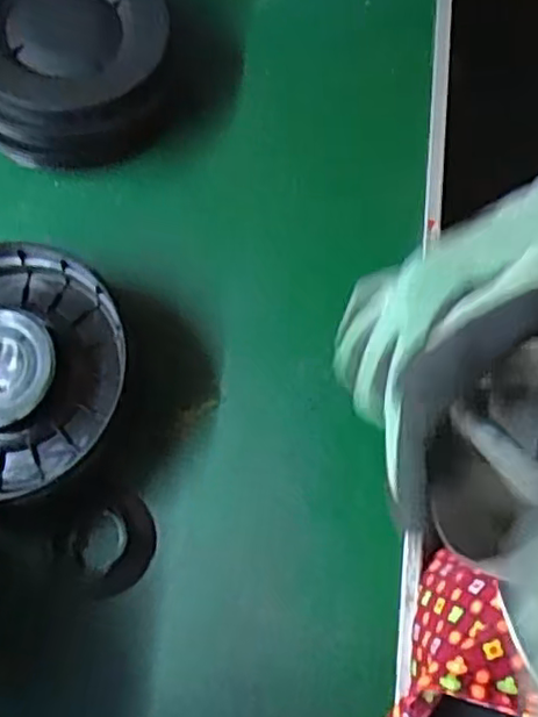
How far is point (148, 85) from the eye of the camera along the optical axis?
430mm

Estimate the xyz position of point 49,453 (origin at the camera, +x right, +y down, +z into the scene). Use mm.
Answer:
(-119, 52, 393)

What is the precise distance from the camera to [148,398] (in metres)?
0.43

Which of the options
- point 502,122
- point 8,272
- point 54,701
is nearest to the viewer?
point 54,701

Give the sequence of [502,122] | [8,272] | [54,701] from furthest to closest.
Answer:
[502,122]
[8,272]
[54,701]

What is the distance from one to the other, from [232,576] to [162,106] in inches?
11.33

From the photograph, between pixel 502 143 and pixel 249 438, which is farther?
pixel 502 143

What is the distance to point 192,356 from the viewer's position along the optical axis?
16.93 inches

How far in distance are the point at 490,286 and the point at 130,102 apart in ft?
0.92

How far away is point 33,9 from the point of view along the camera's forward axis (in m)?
0.44

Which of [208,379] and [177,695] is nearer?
[177,695]

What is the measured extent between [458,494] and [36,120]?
1.044 ft

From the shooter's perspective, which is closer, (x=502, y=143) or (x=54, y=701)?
(x=54, y=701)

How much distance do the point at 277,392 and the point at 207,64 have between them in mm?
236

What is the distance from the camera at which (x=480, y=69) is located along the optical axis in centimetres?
73.2

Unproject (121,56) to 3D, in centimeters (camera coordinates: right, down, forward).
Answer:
(-8.9, -18.2, 42.9)

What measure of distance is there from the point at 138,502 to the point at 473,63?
57.5cm

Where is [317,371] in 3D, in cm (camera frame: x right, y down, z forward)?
(2.9, 0.8, 42.2)

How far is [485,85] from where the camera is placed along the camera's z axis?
745 millimetres

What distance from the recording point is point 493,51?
0.71 metres

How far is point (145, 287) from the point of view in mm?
440

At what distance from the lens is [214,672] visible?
1.261ft

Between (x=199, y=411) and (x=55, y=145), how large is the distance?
0.18m
